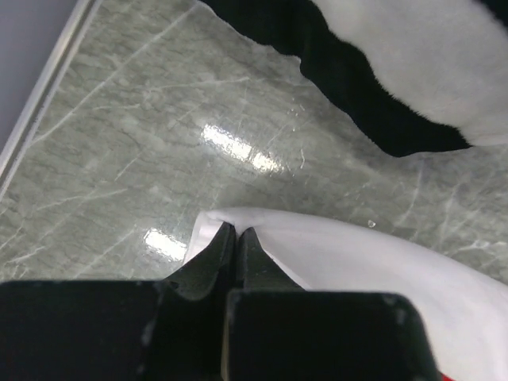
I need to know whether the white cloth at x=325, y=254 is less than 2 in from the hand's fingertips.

no

